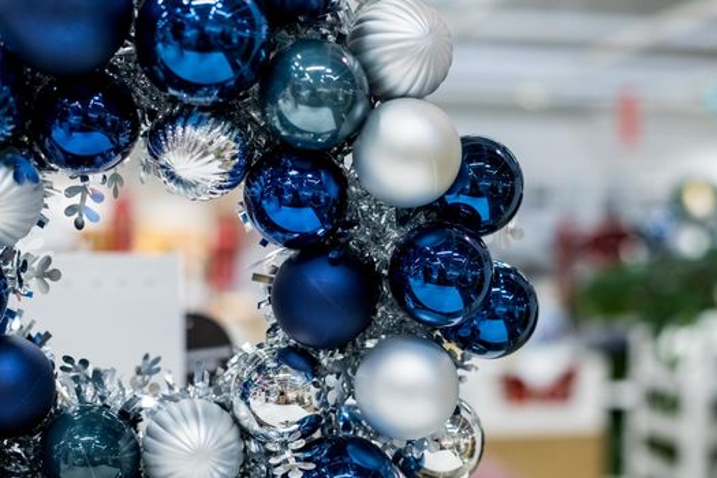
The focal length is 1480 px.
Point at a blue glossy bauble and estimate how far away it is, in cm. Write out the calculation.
Pixel: (314, 94)
Edges: (279, 137), (350, 53)
Apparent size = sqrt((350 - 279)**2 + (137 - 53)**2) = 110 px
Physical size ~ 6.0 cm
Depth = focal length * physical size / apparent size = 1480 * 6.0 / 110 = 80.7 cm
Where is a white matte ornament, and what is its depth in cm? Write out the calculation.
Pixel: (407, 153)
Edges: (388, 204), (428, 103)
Apparent size = sqrt((428 - 388)**2 + (204 - 103)**2) = 109 px
Physical size ~ 6.0 cm
Depth = focal length * physical size / apparent size = 1480 * 6.0 / 109 = 81.5 cm
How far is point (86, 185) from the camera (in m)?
0.837
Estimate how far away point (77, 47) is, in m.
0.780
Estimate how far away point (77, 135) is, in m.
0.801
